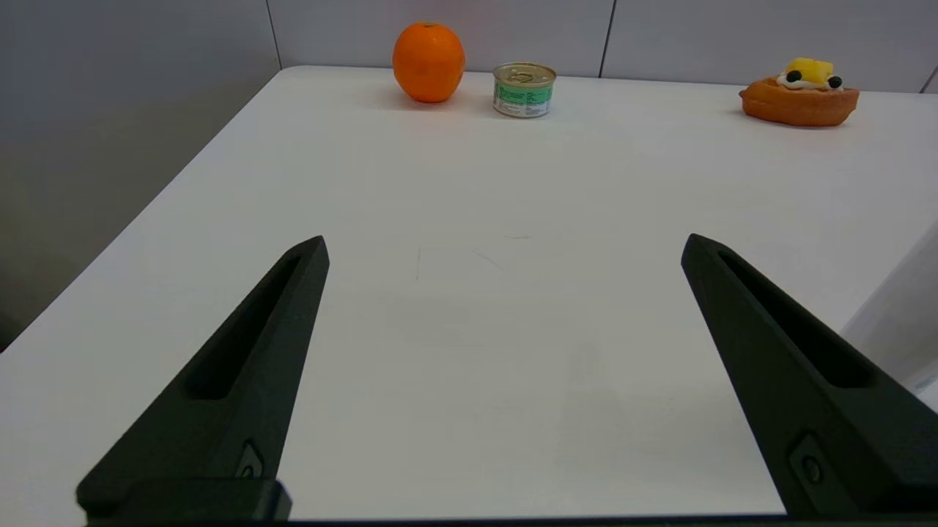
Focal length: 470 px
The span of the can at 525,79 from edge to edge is 59 millimetres.
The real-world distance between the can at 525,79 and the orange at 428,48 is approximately 102 millimetres.
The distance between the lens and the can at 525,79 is 478 millimetres.
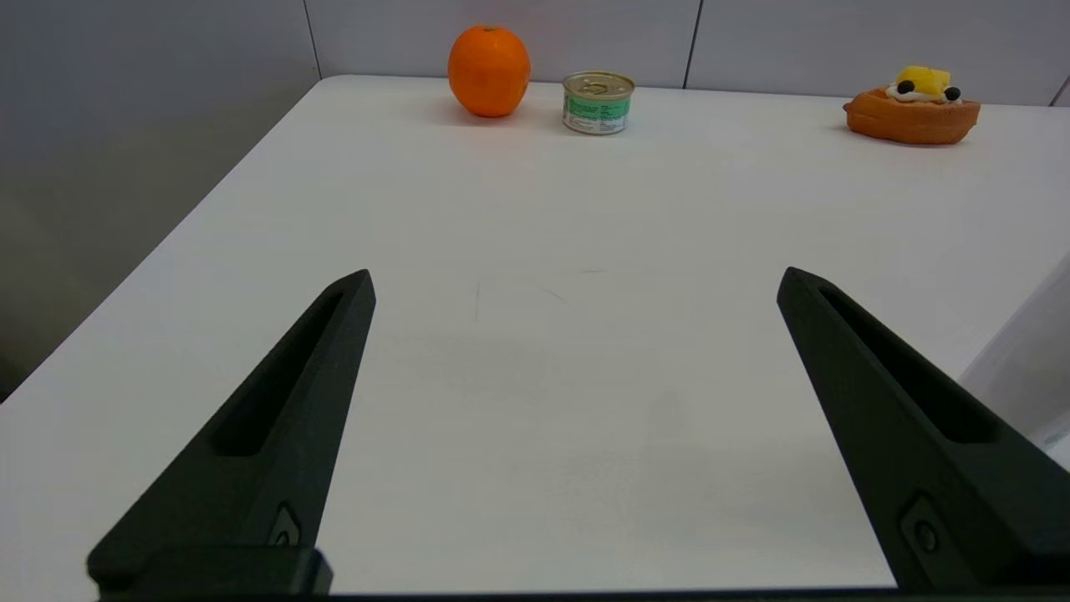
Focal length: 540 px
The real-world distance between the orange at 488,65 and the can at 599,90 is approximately 100 millimetres.
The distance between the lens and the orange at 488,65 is 466 millimetres.
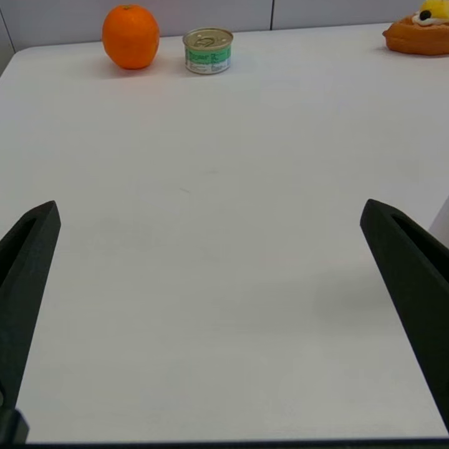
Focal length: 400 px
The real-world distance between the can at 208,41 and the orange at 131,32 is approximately 99 millimetres.
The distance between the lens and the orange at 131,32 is 499 millimetres.
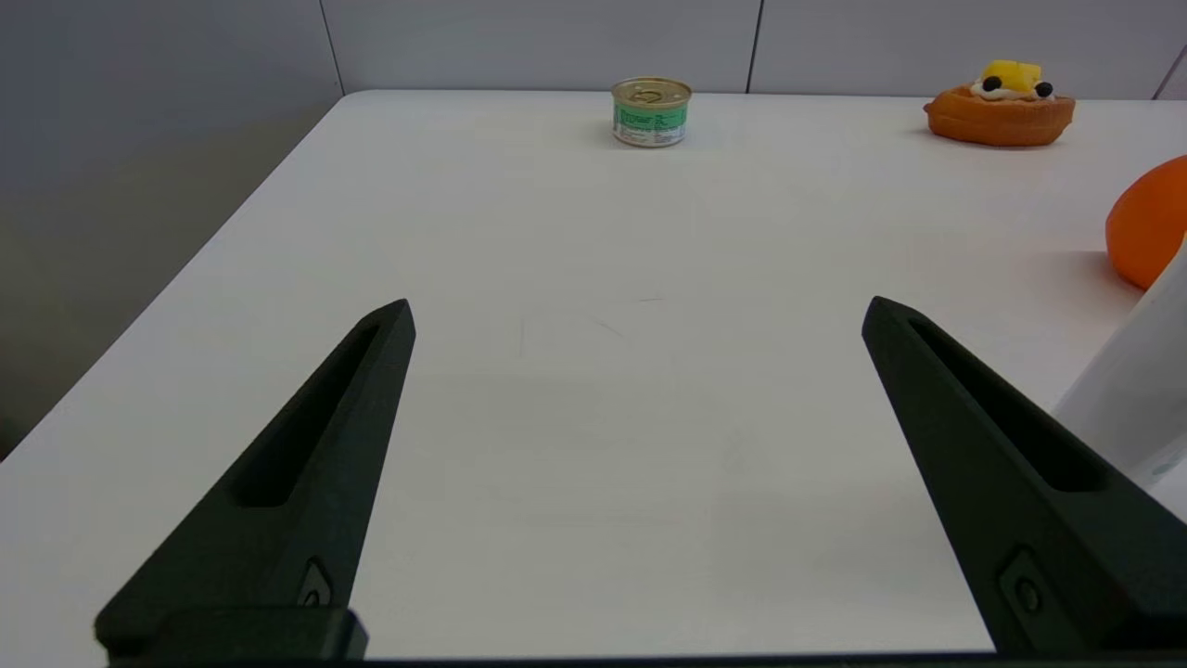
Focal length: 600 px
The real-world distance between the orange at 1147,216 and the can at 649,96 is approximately 330 millimetres.
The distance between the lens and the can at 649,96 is 481 millimetres.
